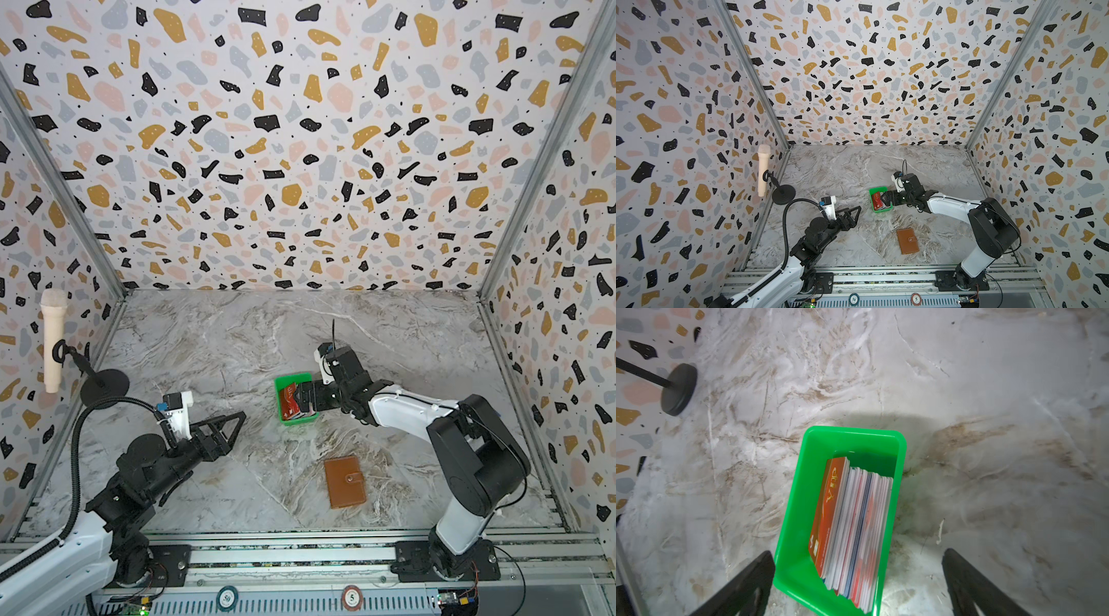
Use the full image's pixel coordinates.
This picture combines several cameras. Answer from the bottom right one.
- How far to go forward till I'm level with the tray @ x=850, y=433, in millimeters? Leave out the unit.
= 74
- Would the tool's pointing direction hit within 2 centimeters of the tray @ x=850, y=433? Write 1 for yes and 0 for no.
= 0
